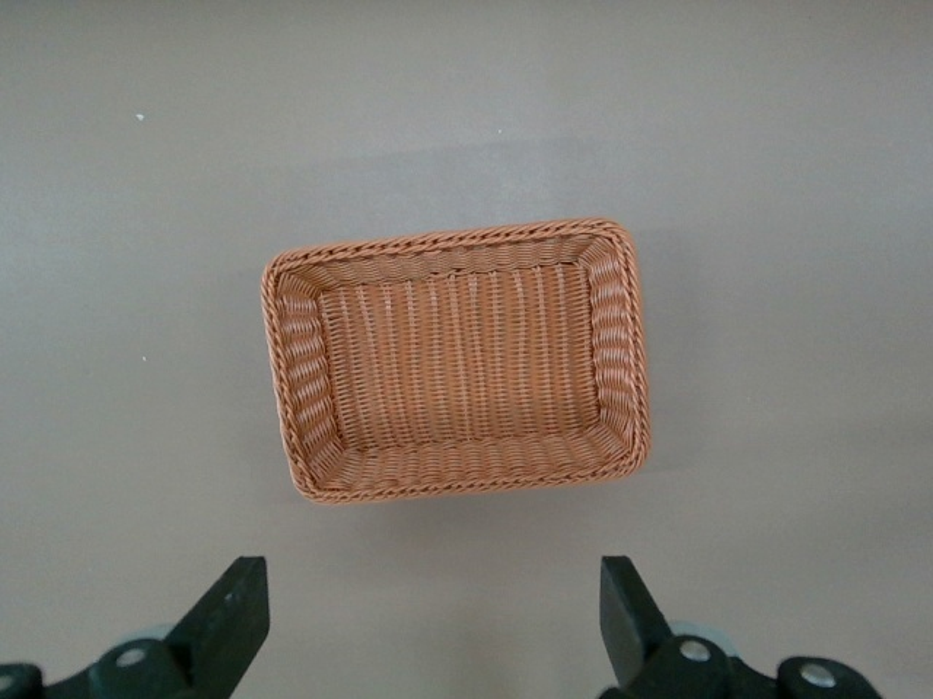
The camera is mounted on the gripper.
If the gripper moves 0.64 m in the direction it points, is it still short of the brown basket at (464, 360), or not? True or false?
False.

